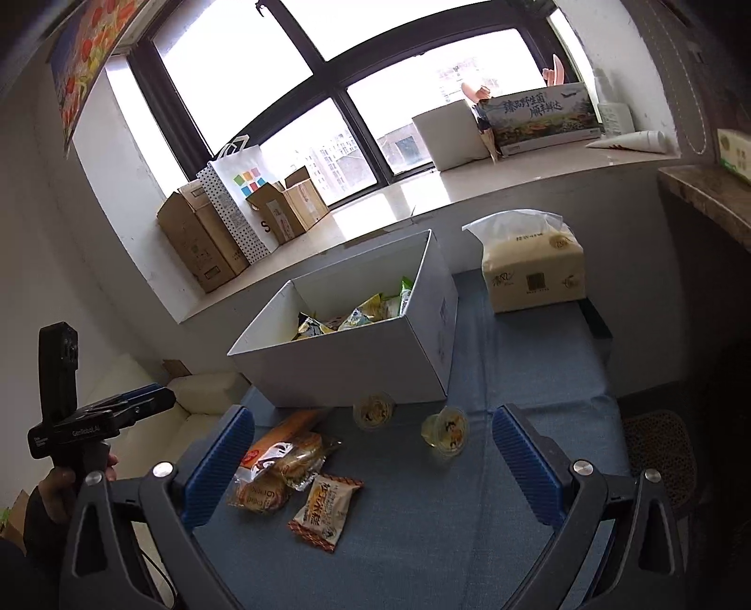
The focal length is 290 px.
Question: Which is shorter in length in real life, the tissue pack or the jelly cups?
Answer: The jelly cups.

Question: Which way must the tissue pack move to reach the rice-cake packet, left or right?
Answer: Left.

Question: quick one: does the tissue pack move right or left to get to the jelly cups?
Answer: Left.

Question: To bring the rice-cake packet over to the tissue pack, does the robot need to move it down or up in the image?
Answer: Up.

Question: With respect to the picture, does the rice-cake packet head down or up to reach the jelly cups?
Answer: Up.

